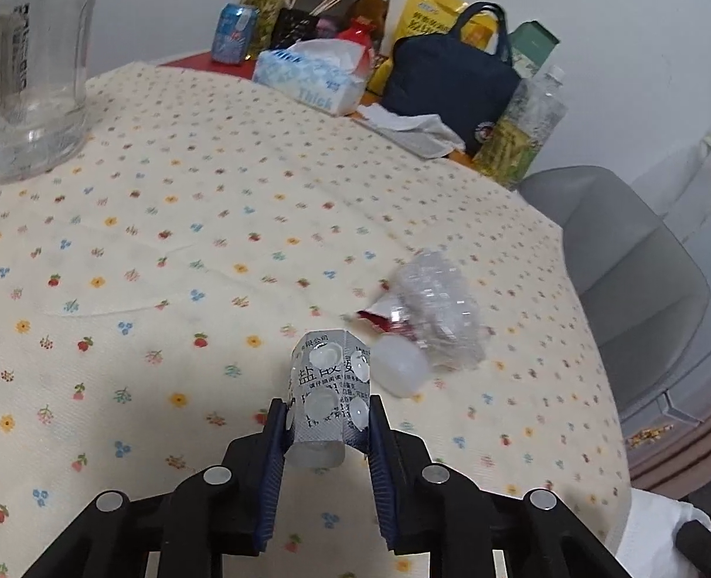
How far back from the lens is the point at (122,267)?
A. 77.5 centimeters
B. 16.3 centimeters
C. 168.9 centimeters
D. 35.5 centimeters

B.

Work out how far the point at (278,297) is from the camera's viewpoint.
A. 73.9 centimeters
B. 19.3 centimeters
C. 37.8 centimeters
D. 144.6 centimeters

B.

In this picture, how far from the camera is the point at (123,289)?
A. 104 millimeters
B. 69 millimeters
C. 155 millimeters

C.

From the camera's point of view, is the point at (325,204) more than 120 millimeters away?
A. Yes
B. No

A.

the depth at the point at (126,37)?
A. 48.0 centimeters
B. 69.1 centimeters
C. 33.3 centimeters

B.

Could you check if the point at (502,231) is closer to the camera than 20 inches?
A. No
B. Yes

B.

